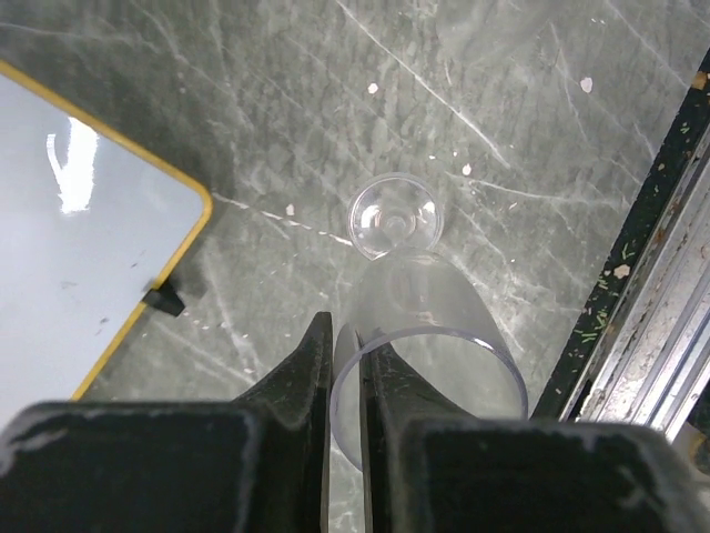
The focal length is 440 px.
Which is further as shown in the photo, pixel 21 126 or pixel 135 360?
pixel 135 360

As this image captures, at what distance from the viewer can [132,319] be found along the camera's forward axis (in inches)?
13.34

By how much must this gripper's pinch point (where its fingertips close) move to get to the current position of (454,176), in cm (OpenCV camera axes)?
(7.7, -9.1, 18.9)

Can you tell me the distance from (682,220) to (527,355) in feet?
0.532

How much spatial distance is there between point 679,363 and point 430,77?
1.035 ft

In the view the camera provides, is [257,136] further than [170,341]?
No

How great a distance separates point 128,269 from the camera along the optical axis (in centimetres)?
32.0

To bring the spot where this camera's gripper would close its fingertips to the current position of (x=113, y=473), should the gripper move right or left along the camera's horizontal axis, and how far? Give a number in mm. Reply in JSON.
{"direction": "left", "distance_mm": 18}

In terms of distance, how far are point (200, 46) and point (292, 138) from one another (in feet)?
0.313

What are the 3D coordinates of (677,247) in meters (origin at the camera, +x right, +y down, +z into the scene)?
(0.260, -0.018, 0.345)

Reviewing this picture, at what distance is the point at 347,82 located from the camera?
32.6 centimetres

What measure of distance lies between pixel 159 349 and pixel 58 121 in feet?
0.644

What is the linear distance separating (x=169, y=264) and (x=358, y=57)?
0.212 meters

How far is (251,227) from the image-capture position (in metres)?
0.351

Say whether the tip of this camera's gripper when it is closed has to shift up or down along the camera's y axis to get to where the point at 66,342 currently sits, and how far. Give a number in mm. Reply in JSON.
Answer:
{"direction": "down", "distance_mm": 37}

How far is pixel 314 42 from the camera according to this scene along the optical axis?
12.60 inches

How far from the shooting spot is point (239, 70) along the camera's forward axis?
326 mm

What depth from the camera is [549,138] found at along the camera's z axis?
13.00 inches

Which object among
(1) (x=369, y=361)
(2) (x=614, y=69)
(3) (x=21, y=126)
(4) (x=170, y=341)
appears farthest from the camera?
(4) (x=170, y=341)

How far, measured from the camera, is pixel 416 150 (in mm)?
335

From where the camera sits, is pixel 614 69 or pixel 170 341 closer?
pixel 614 69

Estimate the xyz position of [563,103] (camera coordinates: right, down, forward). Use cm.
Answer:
(15.8, -12.5, 32.5)

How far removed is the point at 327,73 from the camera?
1.065 ft

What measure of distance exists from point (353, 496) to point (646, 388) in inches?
10.89

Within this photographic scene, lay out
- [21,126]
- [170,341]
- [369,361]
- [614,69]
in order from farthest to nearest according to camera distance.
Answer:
[170,341], [614,69], [21,126], [369,361]

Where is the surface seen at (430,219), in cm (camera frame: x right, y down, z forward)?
(5.9, -3.8, 33.1)

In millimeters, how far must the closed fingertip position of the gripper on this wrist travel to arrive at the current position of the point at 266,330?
234
